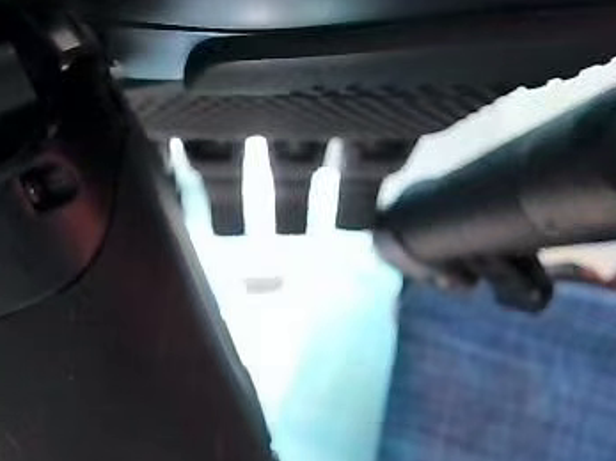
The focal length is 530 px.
The surface at 522,52 lies at roughly 71 millimetres from the camera.
The surface at 549,199 and the surface at 194,296 are 118 millimetres apart.
The camera sees the surface at 194,296 at a depth of 70 millimetres.
The surface at 142,351 is at a depth of 66 millimetres.
